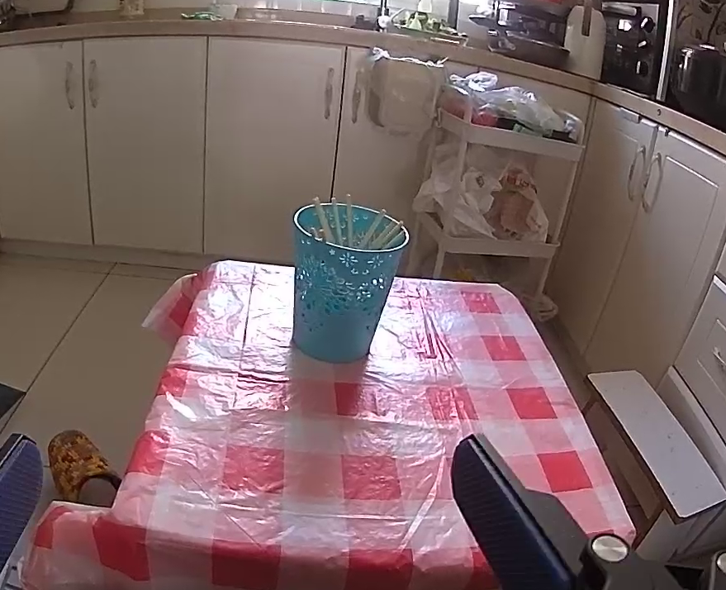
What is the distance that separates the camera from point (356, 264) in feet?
1.774

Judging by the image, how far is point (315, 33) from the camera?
122.7 cm

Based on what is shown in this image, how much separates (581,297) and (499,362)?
34.24 inches

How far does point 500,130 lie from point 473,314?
55.9cm

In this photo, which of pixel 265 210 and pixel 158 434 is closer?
pixel 158 434

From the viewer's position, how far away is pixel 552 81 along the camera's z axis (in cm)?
132.8

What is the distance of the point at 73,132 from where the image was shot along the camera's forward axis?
1278 mm

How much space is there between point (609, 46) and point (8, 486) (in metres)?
1.840

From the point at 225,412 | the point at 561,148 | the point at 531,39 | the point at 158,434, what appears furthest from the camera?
the point at 531,39

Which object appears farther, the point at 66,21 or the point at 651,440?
the point at 66,21

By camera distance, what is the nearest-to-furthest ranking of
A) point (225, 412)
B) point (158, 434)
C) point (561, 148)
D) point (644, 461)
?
point (158, 434)
point (225, 412)
point (644, 461)
point (561, 148)

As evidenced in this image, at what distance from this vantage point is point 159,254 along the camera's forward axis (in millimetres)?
1520

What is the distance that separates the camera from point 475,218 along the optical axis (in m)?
1.264

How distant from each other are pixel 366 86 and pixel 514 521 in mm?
1345

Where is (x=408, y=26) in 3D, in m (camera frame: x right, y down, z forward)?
(0.169, -0.778, 1.347)

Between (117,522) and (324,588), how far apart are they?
18.4 centimetres

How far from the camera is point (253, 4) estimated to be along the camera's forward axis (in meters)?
1.620

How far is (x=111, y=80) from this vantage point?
122.0 centimetres

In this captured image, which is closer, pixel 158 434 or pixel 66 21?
pixel 158 434

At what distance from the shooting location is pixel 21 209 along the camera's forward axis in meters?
1.377

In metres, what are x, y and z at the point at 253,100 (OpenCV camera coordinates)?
(-0.283, -0.536, 1.303)

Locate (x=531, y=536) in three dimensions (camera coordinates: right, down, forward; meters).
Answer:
(0.033, 0.043, 0.083)

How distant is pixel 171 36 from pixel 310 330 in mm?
1040
